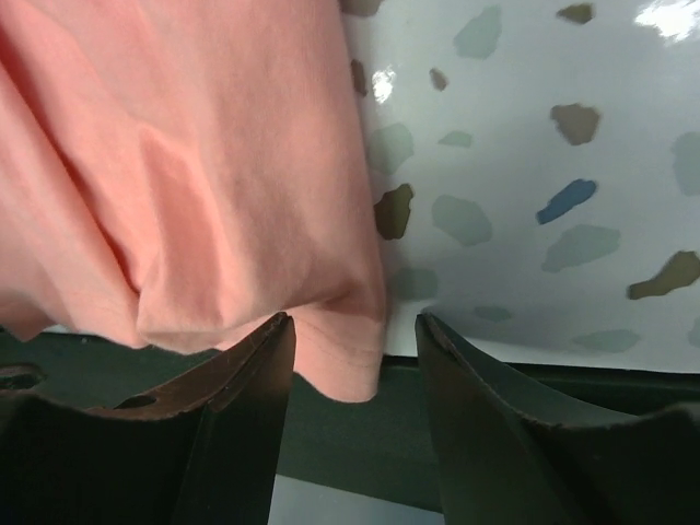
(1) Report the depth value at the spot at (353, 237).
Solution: about 0.126 m
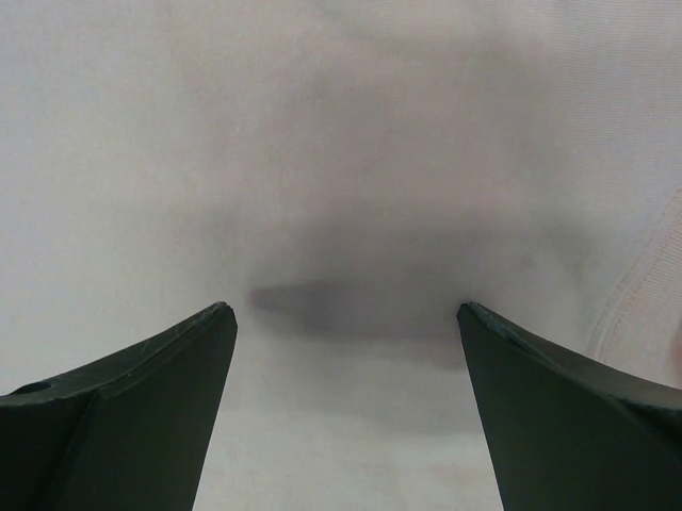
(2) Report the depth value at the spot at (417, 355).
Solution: about 0.161 m
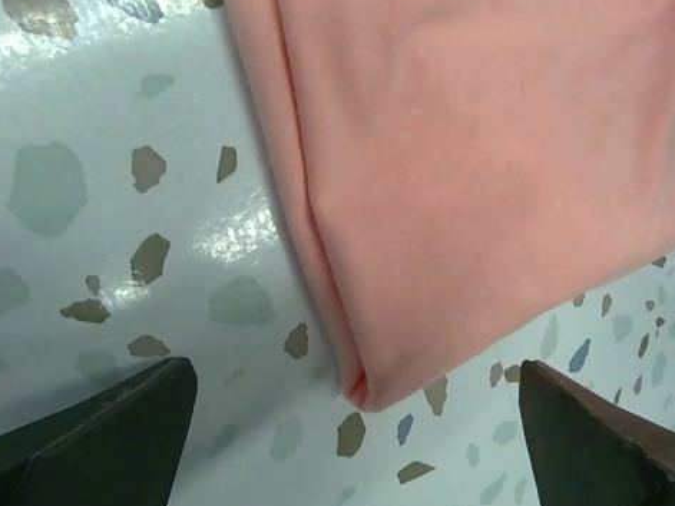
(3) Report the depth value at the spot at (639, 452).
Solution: about 0.080 m
